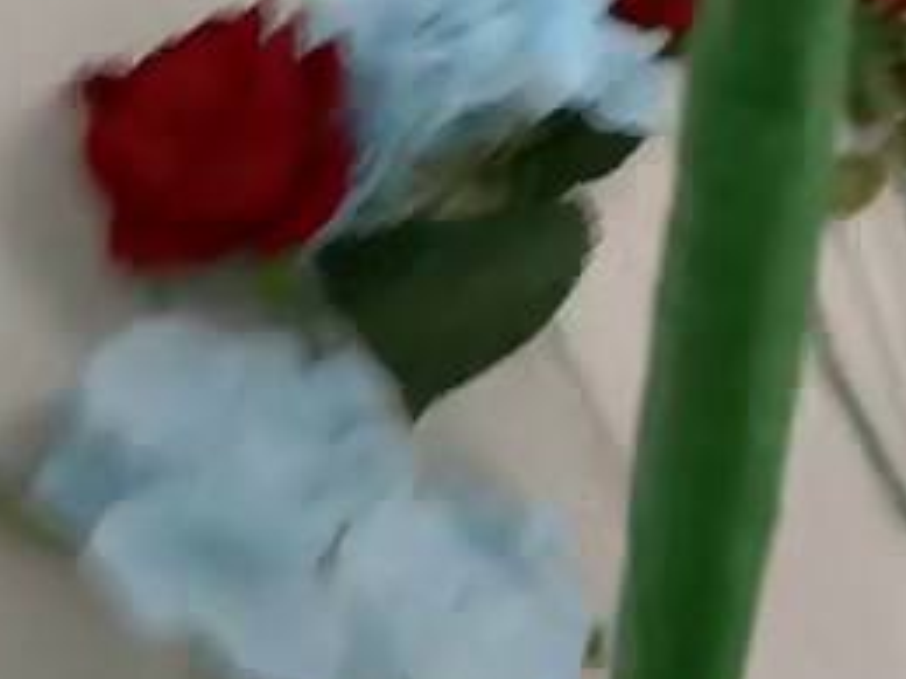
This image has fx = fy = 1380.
Reading the scene right to left like a line of text, which comes first, the hydrangea at column 418, row 68 or the red rose at column 218, row 138?
a) the red rose
b) the hydrangea

b) the hydrangea

In a horizontally flipped copy of this photo, is the hydrangea at column 418, row 68 to the right or left of the red rose at column 218, row 138?
a) left
b) right

a) left

If you crop this photo from the bottom edge upward, is the red rose at column 218, row 138 the last of the two to be cut away, compared with the green leaf at column 435, row 309?
a) yes
b) no

a) yes

